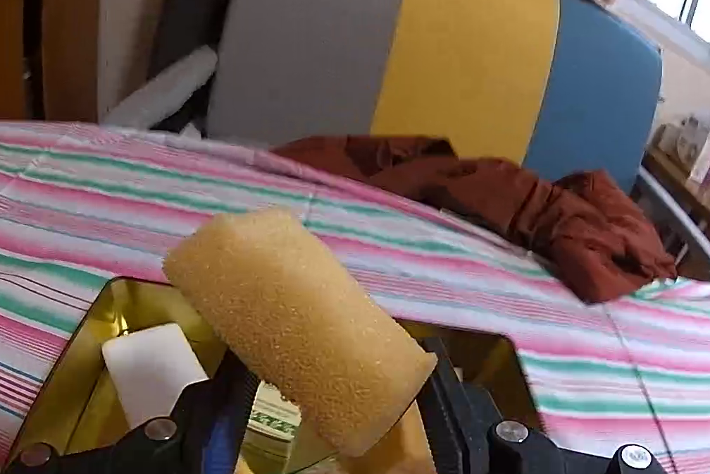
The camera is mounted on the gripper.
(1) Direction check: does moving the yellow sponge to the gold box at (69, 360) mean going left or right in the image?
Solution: left
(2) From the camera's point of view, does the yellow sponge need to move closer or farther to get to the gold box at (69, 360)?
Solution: farther
